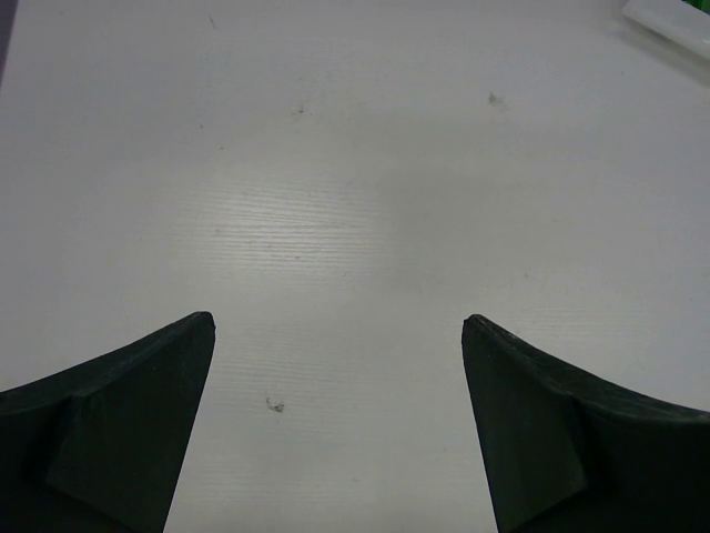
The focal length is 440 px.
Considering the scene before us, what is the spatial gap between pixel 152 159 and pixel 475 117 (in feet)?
1.02

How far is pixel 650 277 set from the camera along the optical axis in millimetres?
400

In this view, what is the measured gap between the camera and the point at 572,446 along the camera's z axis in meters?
0.07

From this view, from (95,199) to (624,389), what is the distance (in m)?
0.43

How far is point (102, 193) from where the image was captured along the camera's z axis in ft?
1.29

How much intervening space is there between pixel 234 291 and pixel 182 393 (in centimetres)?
26.5

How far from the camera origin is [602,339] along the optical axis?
0.39m

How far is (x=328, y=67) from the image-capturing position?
1.404 feet

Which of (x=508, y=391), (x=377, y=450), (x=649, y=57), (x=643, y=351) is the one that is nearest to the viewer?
(x=508, y=391)

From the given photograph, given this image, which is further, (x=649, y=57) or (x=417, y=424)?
(x=649, y=57)

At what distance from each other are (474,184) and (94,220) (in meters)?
0.35

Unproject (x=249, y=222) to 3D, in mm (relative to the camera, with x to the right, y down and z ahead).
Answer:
(-92, -46, 393)

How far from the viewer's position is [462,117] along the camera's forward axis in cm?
42.4

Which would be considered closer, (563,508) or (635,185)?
(563,508)

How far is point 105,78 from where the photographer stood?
1.363 ft

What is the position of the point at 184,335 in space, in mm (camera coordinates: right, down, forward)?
(-47, 18, 124)

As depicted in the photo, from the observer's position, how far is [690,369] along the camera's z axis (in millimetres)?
384
